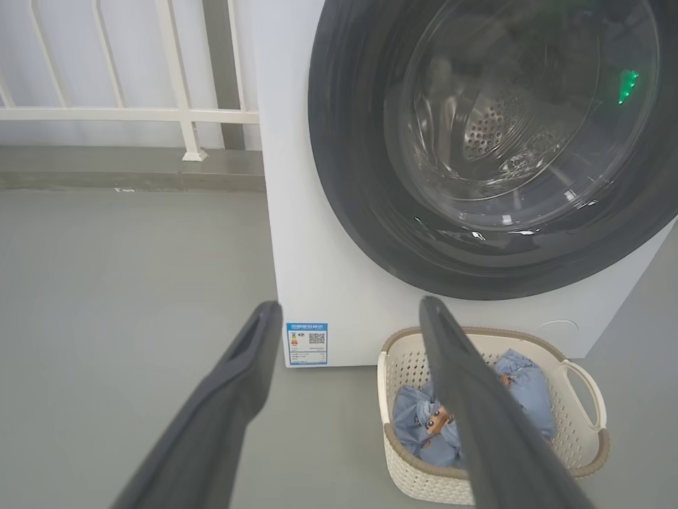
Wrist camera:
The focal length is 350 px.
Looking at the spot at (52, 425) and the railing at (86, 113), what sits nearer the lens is the spot at (52, 425).
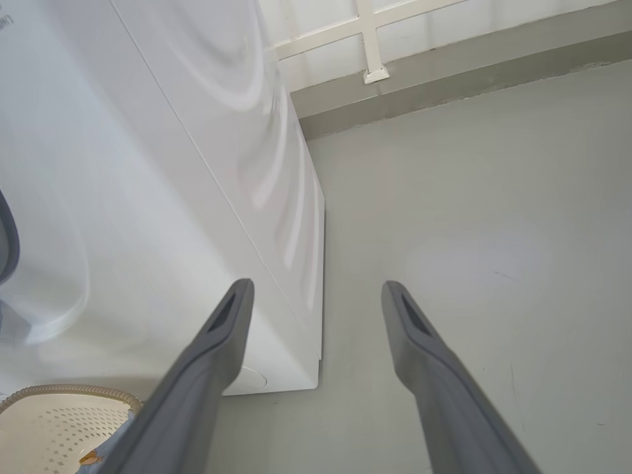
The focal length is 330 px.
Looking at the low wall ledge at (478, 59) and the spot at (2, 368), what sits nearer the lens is the spot at (2, 368).
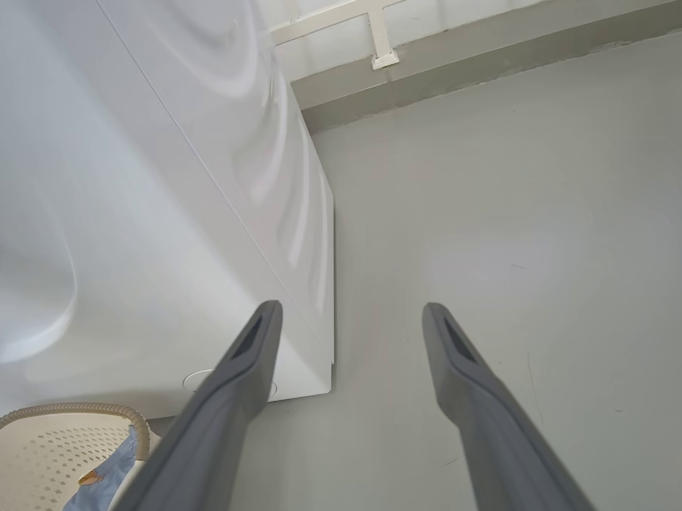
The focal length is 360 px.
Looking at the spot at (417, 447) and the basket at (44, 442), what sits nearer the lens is the spot at (417, 447).
